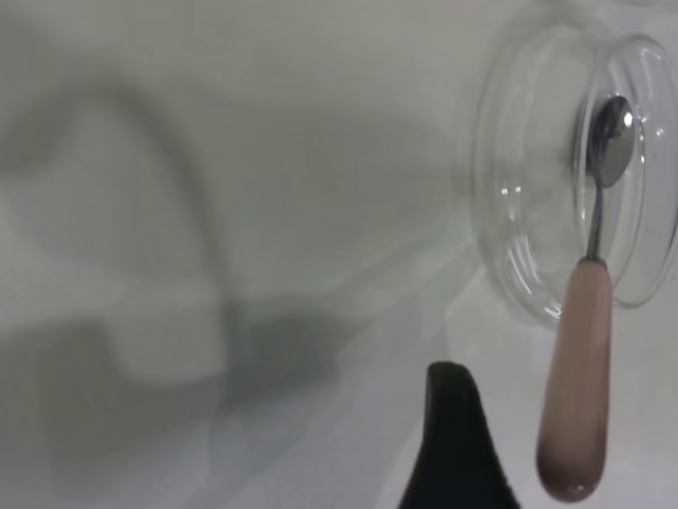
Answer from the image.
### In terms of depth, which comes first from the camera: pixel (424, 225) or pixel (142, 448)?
pixel (142, 448)

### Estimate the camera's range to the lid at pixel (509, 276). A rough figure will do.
approx. 0.20 m

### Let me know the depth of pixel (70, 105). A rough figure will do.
approx. 0.10 m

